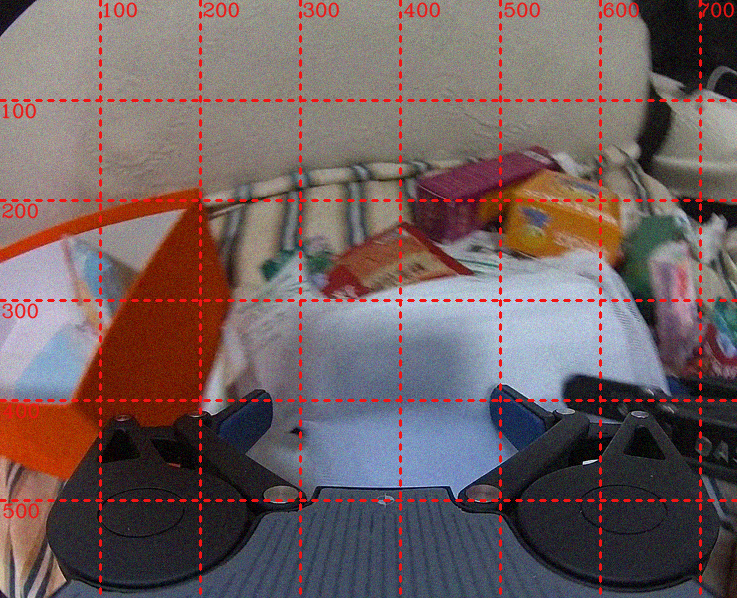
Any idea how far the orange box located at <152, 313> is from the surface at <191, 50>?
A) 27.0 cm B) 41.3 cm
A)
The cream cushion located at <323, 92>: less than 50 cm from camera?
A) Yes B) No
A)
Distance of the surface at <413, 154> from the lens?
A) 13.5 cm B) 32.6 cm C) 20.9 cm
B)
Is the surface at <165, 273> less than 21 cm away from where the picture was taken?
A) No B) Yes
B)
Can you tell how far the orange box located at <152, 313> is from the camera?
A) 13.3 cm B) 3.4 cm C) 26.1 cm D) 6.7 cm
A)
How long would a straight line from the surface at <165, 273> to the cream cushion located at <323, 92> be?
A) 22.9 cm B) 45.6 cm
A)
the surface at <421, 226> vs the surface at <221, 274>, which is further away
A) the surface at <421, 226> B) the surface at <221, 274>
A)
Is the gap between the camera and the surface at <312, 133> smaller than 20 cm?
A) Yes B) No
B)
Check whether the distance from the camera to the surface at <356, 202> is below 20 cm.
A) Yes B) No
B)
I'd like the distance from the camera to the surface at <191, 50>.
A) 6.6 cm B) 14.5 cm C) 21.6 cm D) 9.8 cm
C)
